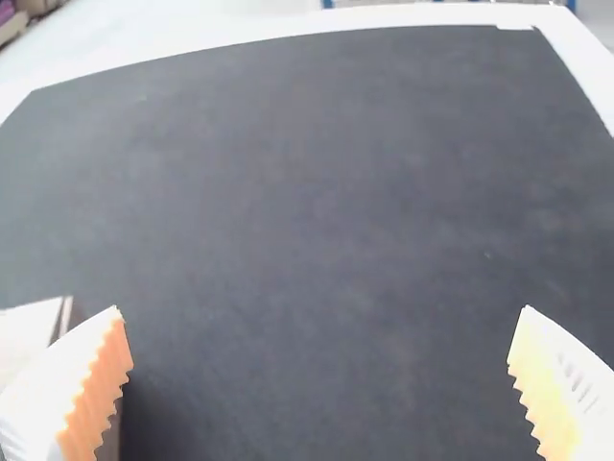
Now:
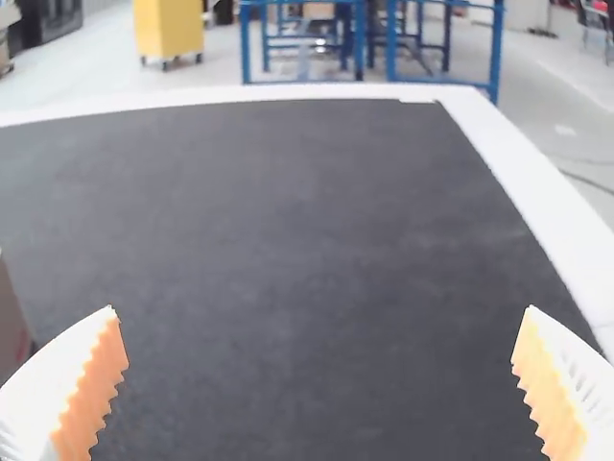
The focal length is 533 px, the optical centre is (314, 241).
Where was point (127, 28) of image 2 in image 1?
out of view
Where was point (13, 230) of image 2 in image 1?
[84, 221]
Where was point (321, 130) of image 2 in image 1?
[419, 67]
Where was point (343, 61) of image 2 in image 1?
out of view
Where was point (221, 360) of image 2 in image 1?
[332, 395]
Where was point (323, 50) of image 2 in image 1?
out of view
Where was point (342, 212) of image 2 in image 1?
[454, 183]
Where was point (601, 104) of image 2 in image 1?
out of view
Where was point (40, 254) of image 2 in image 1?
[118, 253]
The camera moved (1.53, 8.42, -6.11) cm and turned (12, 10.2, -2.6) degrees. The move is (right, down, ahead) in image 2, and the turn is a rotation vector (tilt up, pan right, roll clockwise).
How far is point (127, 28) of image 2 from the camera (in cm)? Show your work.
In image 1: out of view, so can't triangulate
Depth ≈ 616.0 cm
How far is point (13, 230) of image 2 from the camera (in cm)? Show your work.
In image 1: (84, 221)
Lens distortion: too large to triangulate
Depth ≈ 54.3 cm
